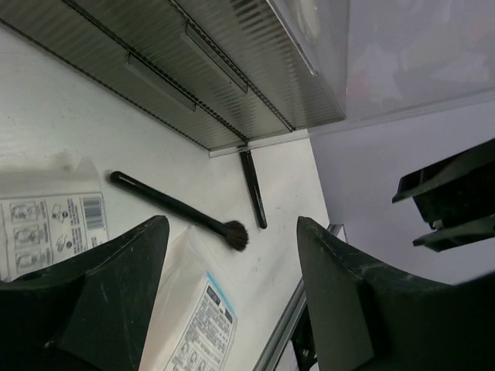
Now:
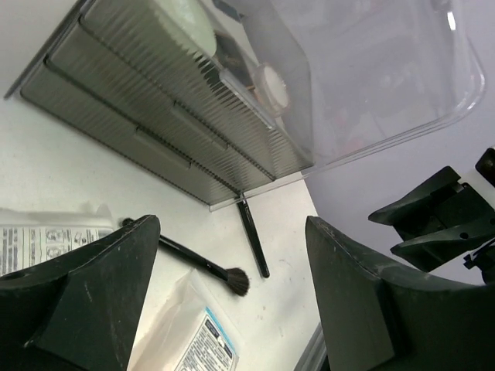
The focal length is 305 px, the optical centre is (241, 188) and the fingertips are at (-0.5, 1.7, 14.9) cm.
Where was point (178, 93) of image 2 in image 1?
[193, 10]
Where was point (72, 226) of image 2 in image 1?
[47, 196]
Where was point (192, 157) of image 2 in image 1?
[198, 97]
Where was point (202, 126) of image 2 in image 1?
[220, 61]
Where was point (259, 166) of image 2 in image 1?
[280, 115]
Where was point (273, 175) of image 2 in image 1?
[293, 125]
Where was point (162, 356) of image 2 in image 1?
[163, 329]
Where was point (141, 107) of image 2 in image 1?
[138, 25]
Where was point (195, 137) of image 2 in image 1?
[206, 74]
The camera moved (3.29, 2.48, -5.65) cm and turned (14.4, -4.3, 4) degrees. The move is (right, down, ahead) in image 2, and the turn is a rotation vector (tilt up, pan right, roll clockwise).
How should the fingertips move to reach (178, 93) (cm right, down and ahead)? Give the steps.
Same point in image 1: (193, 10)
Lens distortion: small
Without the rotation = (193, 10) rotated by (-14.4, 4.3, -4) degrees = (212, 105)
Disparity in x = 212 − 178 = 34 px
Pixels from centre = 212 − 241 = -29 px
Depth = (focal length × move right − pixels from centre × move ahead) ÷ disparity = (305 × 3.29 − (-29) × (-5.65)) ÷ 34 = (1003.45 − 163.85) ÷ 34 = 839.6 ÷ 34 = 24.7 cm
Right of the camera = (x − centre x) × depth ÷ focal length = (178 − 241) × 24.7 ÷ 305 = -5.1 cm
Down from the camera = (y − centre y) × depth ÷ focal length = (93 − 188) × 24.7 ÷ 305 = -7.7 cm
Offset = (right, down, depth) − fingertips = (-5.1, -7.7, 24.7) − (-0.5, 1.7, 14.9) = (-4.6, -9.4, 9.8) cm
Is that point where the fingertips would close? no
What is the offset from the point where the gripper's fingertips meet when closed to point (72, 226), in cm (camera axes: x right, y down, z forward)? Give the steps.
Same point in image 1: (47, 196)
Lens distortion: small
Without the rotation = (47, 196) rotated by (-14.4, 4.3, -4) degrees = (74, 286)
Disparity in y = 286 − 226 = 60 px
Pixels from centre = 286 − 188 = 98 px
Depth = (focal length × move down − pixels from centre × move ahead) ÷ disparity = (305 × 2.48 − 98 × (-5.65)) ÷ 60 = (756.4 − (-553.7)) ÷ 60 = 1310.1 ÷ 60 = 21.8 cm
Right of the camera ≈ -12.3 cm
Down from the camera ≈ 2.8 cm
Offset = (right, down, depth) − fingertips = (-12.3, 2.8, 21.8) − (-0.5, 1.7, 14.9) = (-11.8, 1.1, 6.9) cm
Is that point where the fingertips would close? no
